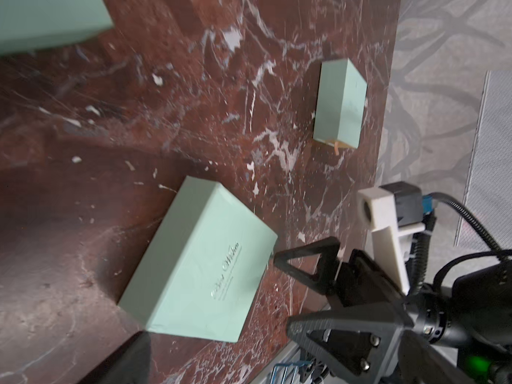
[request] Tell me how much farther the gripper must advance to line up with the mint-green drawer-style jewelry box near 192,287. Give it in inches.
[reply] 2.2 in.
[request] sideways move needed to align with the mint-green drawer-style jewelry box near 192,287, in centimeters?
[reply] Left by 5.1 cm.
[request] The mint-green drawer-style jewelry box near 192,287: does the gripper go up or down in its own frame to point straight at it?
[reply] Down.
